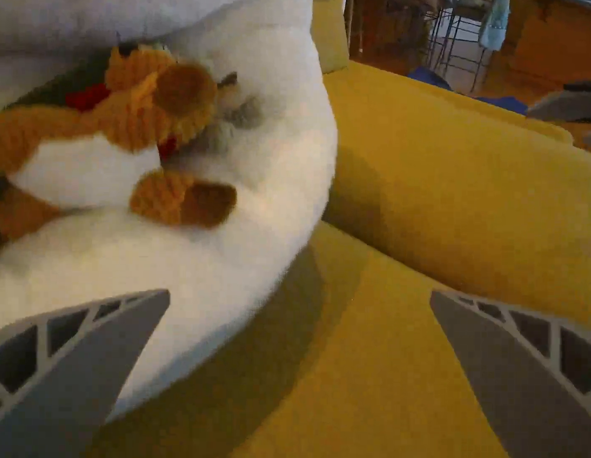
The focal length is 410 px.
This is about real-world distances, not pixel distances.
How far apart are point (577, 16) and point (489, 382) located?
4492 mm

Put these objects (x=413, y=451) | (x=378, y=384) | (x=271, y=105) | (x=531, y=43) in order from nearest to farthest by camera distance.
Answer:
1. (x=413, y=451)
2. (x=378, y=384)
3. (x=271, y=105)
4. (x=531, y=43)

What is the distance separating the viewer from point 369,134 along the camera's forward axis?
61.8 centimetres

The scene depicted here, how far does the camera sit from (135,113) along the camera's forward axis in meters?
0.200

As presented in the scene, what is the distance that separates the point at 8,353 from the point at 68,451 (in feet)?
0.074

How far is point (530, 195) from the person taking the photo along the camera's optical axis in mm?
546

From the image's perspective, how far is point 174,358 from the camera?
0.667 feet

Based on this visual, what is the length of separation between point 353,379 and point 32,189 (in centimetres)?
23.9

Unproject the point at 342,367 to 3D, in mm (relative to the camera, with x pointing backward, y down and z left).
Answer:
(-298, 101, -34)

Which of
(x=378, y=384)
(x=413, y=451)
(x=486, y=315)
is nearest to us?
(x=486, y=315)

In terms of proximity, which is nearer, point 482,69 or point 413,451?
point 413,451

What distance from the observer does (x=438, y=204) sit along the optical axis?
496 mm

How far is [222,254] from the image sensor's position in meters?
0.230

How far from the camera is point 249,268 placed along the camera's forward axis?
24.0 centimetres

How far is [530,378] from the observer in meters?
0.073

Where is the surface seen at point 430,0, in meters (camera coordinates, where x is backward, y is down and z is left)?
(-2.852, -1.733, -1.042)

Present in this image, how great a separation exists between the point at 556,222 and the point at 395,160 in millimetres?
224

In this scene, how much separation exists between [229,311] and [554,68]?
4.440 metres

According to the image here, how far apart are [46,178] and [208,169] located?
10.6 cm

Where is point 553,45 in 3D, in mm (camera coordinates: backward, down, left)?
(-3459, -1704, -2459)

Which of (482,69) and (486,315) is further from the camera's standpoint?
(482,69)

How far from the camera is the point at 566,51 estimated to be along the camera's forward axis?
340.6cm

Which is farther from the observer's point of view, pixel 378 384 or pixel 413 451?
pixel 378 384
